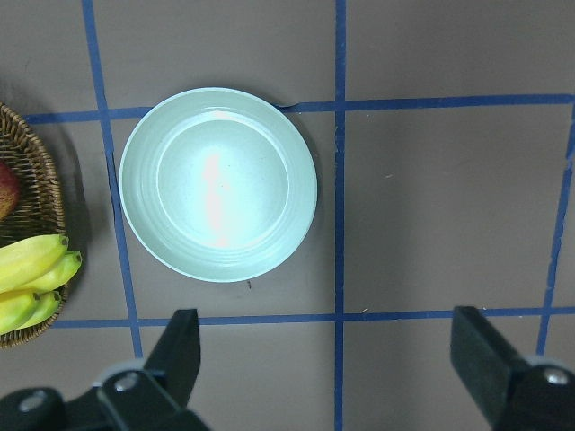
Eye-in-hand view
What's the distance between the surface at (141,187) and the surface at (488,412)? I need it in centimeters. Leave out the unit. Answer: 38.5
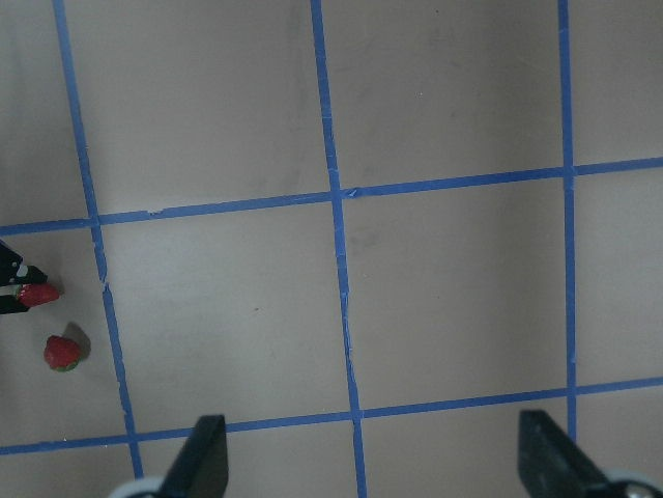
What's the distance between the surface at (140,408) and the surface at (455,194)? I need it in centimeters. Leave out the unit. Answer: 40.1
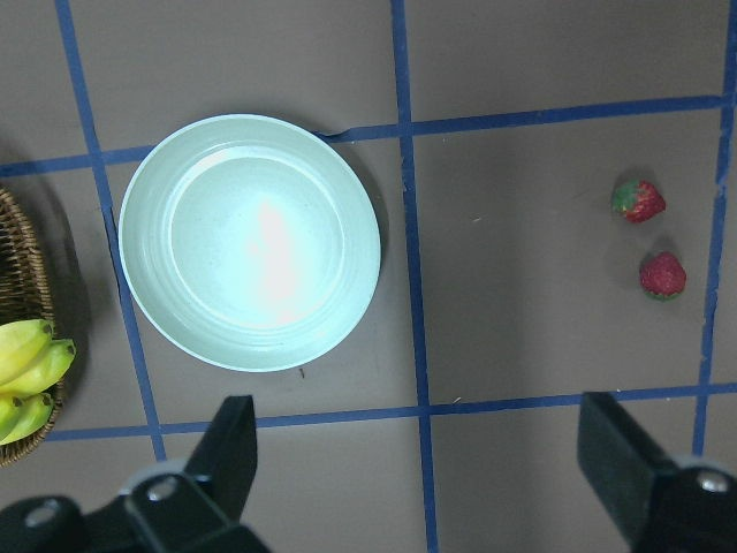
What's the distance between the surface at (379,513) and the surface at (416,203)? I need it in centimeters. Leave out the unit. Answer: 28.8
